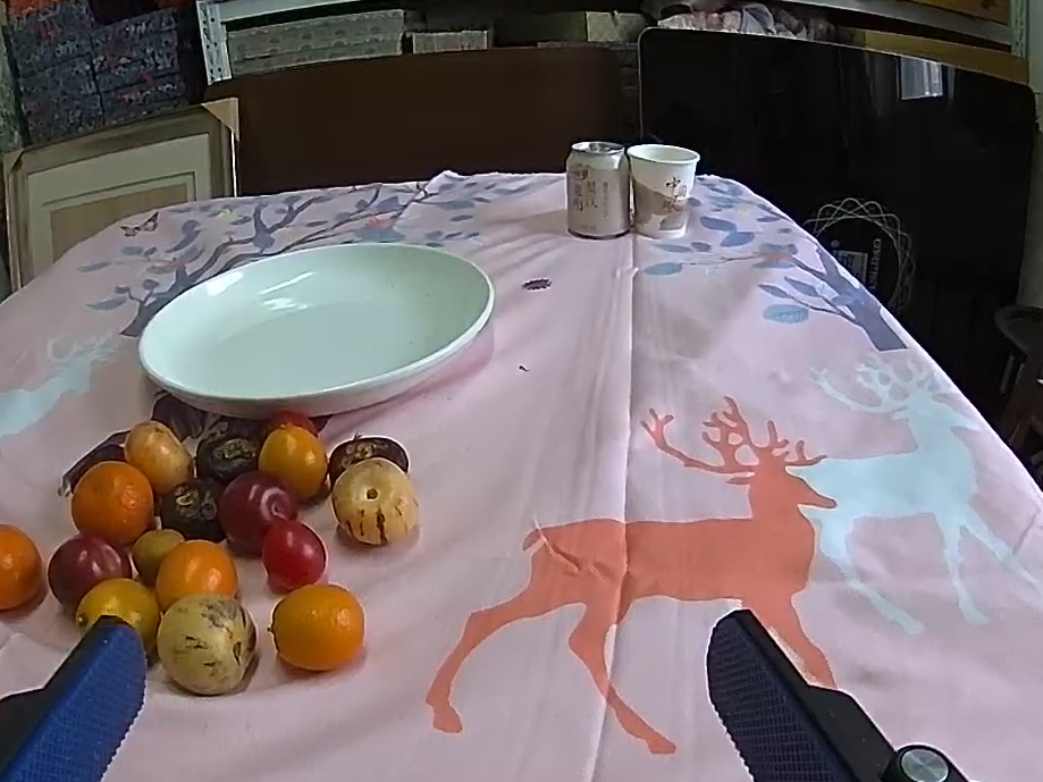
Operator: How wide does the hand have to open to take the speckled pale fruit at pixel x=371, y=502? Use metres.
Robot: Roughly 0.038 m.
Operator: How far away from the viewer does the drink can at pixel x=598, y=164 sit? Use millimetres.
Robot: Roughly 630 mm.
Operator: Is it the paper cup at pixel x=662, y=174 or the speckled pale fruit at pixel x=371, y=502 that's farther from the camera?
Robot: The paper cup.
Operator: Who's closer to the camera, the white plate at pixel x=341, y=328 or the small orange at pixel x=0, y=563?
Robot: The small orange.
